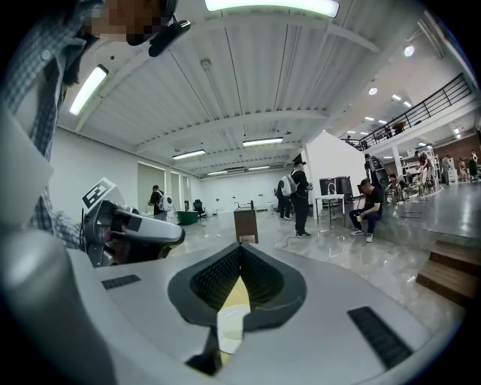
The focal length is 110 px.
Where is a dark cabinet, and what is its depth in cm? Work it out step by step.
Pixel: (246, 223)
Edge pixels: (235, 226), (256, 224)
Apparent size = √((256 − 235)² + (226 − 224)²) = 21 px
Actual size ≈ 43.6 cm
Depth = focal length × actual size / apparent size = 110 × 43.6 / 21 = 228.4 cm
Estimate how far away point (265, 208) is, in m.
4.85
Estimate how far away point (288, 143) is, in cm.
396.8
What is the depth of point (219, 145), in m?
3.79
